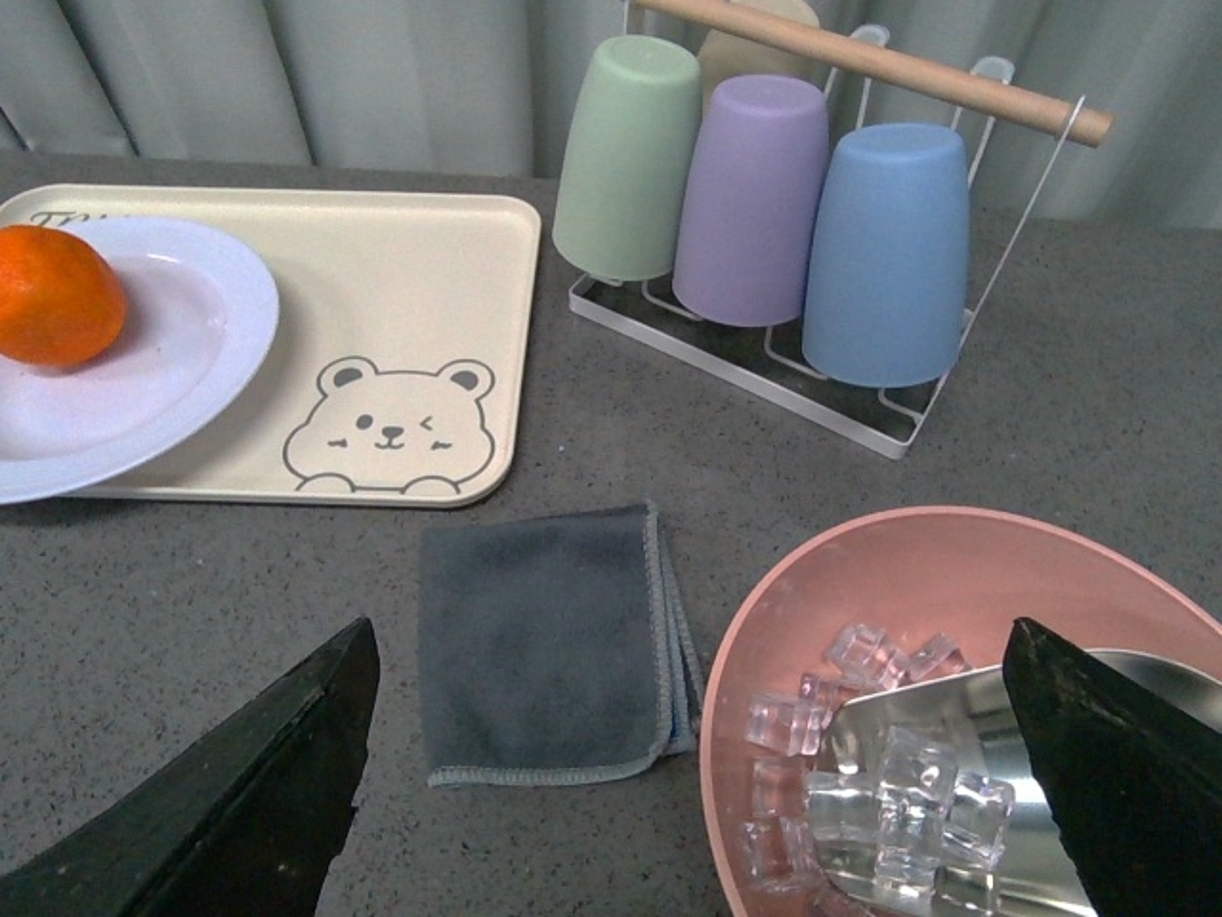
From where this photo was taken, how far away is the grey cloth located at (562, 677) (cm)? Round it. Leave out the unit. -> 34
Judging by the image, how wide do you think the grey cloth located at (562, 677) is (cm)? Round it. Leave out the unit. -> 12
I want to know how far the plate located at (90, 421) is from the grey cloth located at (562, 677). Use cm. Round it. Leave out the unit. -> 31
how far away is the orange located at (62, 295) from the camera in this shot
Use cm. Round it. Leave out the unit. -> 40
